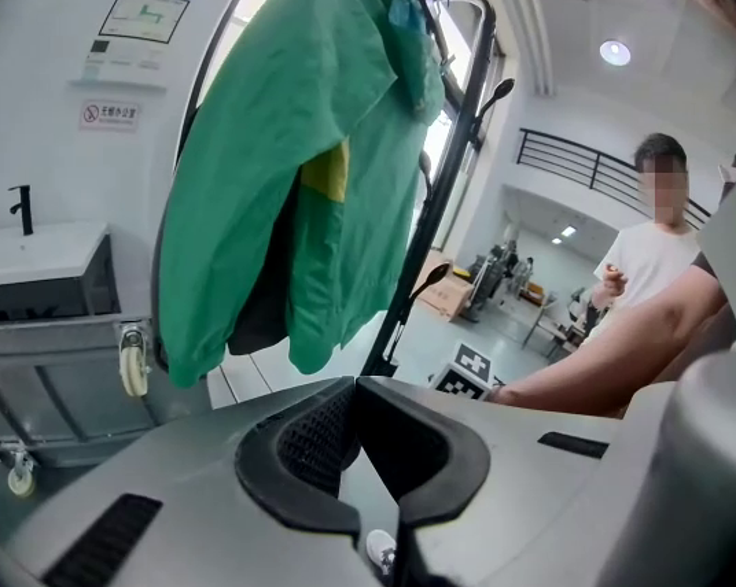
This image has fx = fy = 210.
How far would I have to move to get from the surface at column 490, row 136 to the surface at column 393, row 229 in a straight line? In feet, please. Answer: 12.3 feet
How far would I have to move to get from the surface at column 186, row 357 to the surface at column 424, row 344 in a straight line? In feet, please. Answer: 6.6 feet
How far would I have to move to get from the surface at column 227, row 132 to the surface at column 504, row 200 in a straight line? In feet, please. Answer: 15.6 feet
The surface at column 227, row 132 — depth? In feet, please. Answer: 0.3 feet
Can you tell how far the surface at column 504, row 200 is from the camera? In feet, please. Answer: 11.6 feet
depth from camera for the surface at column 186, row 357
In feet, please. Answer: 0.6 feet
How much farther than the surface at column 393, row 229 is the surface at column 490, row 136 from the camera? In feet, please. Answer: 7.0 feet
